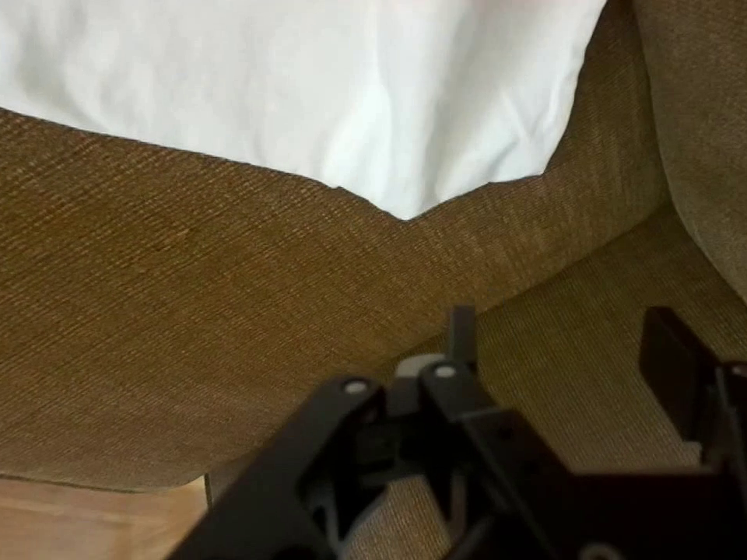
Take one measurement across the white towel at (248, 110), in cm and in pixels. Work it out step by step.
Actual span: about 26.9 cm
Edges: (8, 110), (570, 110)
Span in pixels = 570 - 8 = 562 px
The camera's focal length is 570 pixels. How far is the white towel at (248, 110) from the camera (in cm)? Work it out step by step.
Distance from the camera = focal length * actual span / span in pixels = 570 * 26.9 / 562 = 27.3 cm
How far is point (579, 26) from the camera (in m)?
0.291
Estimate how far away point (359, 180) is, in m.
0.332
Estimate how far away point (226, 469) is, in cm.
57.7
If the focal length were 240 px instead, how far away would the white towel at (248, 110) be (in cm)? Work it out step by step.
Distance from the camera = focal length * actual span / span in pixels = 240 * 26.9 / 562 = 11.5 cm
